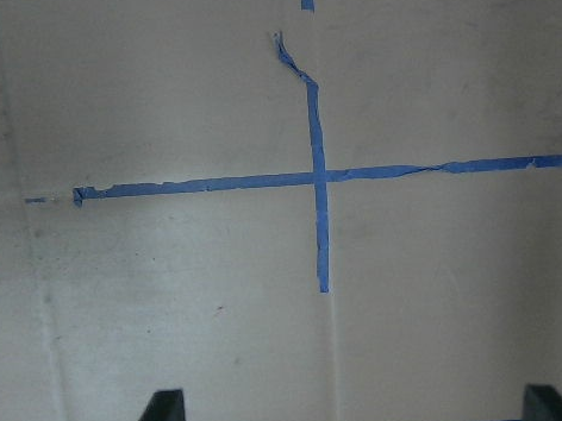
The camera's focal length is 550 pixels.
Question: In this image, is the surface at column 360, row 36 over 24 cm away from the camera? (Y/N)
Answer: Y.

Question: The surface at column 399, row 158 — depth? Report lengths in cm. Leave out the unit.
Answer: 45.5

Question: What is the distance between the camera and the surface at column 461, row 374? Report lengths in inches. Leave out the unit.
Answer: 19.3

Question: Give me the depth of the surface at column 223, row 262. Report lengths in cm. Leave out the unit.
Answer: 48.1

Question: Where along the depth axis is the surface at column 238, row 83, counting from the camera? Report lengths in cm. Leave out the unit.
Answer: 45.0

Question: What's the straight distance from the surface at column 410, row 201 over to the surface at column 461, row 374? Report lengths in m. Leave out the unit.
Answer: 0.166

